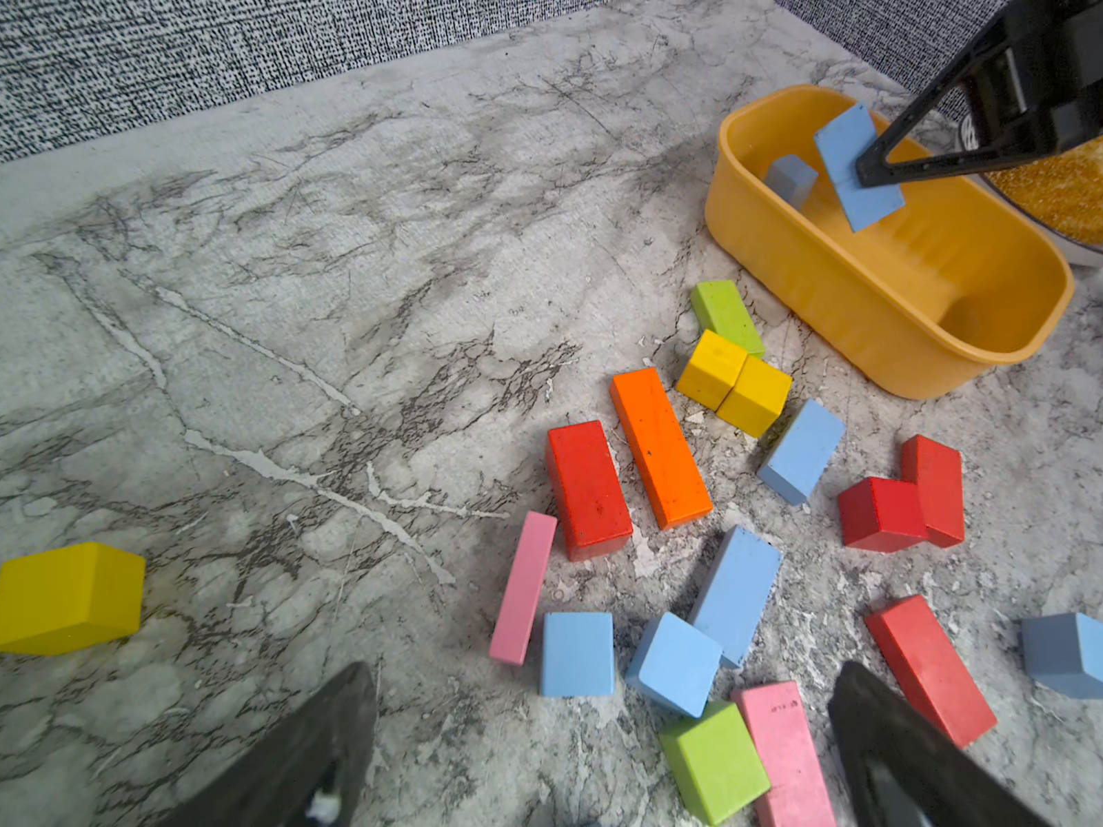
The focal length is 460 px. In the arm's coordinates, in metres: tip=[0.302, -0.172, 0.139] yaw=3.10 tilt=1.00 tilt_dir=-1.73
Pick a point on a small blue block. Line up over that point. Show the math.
Small blue block: at (578, 632)
Where the gripper would land: (551, 693)
Gap right in the image ~ 0.010 m
Gap up in the image ~ 0.020 m
Image right, in the arm's axes = (cos(yaw), sin(yaw)) = (cos(3.10), sin(3.10)) = (-0.999, 0.042)
Image up, in the arm's axes = (-sin(yaw), cos(yaw)) = (-0.042, -0.999)
Move = gap right * image right + gap up * image up = 0.010 * (-0.999, 0.042) + 0.020 * (-0.042, -0.999) = (-0.011, -0.020) m
Goal = tip + move = (0.302, -0.172) + (-0.011, -0.020) = (0.291, -0.192) m
Length of the move = sqrt((-0.011)**2 + (-0.020)**2) = 0.023 m
Already lined up (within 0.02 m)? 0.023 >= 0.02, so no
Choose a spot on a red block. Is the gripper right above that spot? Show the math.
Red block: at (941, 690)
Where the gripper would land: (551, 693)
Gap right in the image ~ 0.186 m
Gap up in the image ~ 0.002 m
Image right, in the arm's axes = (cos(yaw), sin(yaw)) = (cos(3.10), sin(3.10)) = (-0.999, 0.042)
Image up, in the arm's axes = (-sin(yaw), cos(yaw)) = (-0.042, -0.999)
Move = gap right * image right + gap up * image up = 0.186 * (-0.999, 0.042) + 0.002 * (-0.042, -0.999) = (-0.186, 0.006) m
Goal = tip + move = (0.302, -0.172) + (-0.186, 0.006) = (0.116, -0.166) m
Length of the move = sqrt((-0.186)**2 + 0.006**2) = 0.186 m
Lined up (within 0.02 m)? 0.186 >= 0.02, so no
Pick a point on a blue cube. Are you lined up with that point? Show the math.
Blue cube: at (1079, 652)
Where the gripper would land: (551, 693)
Gap right in the image ~ 0.257 m
Gap up in the image ~ 0.016 m
Image right, in the arm's axes = (cos(yaw), sin(yaw)) = (cos(3.10), sin(3.10)) = (-0.999, 0.042)
Image up, in the arm's axes = (-sin(yaw), cos(yaw)) = (-0.042, -0.999)
Move = gap right * image right + gap up * image up = 0.257 * (-0.999, 0.042) + 0.016 * (-0.042, -0.999) = (-0.257, -0.005) m
Goal = tip + move = (0.302, -0.172) + (-0.257, -0.005) = (0.045, -0.177) m
Length of the move = sqrt((-0.257)**2 + (-0.005)**2) = 0.257 m
Lined up (within 0.02 m)? 0.257 >= 0.02, so no
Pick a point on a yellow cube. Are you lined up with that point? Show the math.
Yellow cube: at (67, 598)
Where the gripper would land: (551, 693)
Gap right in the image ~ -0.177 m
Gap up in the image ~ 0.029 m
Image right, in the arm's axes = (cos(yaw), sin(yaw)) = (cos(3.10), sin(3.10)) = (-0.999, 0.042)
Image up, in the arm's axes = (-sin(yaw), cos(yaw)) = (-0.042, -0.999)
Move = gap right * image right + gap up * image up = -0.177 * (-0.999, 0.042) + 0.029 * (-0.042, -0.999) = (0.176, -0.036) m
Goal = tip + move = (0.302, -0.172) + (0.176, -0.036) = (0.478, -0.208) m
Length of the move = sqrt(0.176**2 + (-0.036)**2) = 0.180 m
Lined up (within 0.02 m)? 0.180 >= 0.02, so no
